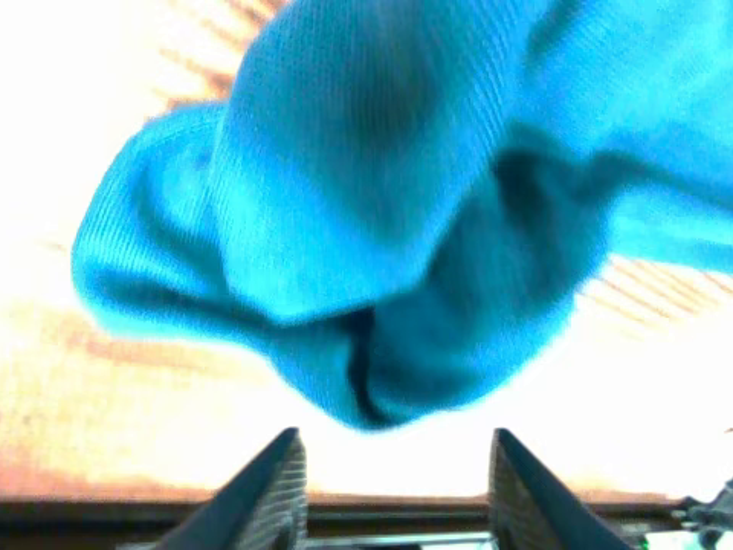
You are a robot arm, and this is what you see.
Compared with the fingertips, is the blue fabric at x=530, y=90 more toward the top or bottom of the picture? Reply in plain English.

The blue fabric at x=530, y=90 is closer to the top edge than the fingertips.

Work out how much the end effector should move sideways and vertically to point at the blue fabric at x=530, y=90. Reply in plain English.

That's 3.7 cm right and 5.8 cm up.

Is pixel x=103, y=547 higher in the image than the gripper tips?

No.

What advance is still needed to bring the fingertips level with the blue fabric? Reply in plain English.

7.4 cm.

